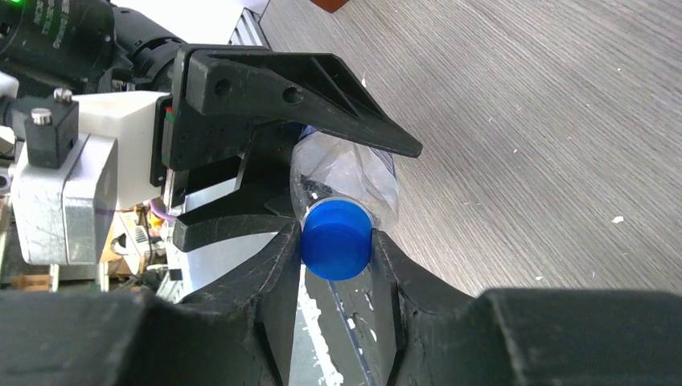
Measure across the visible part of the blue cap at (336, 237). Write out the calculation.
Physical size ≈ 3.4 cm
Endpoints: (335, 280), (338, 200)
Size in the image = √((338 − 335)² + (280 − 200)²) = 80 px
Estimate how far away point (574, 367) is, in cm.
2.9
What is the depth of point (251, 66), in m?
0.15
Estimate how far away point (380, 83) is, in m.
0.38
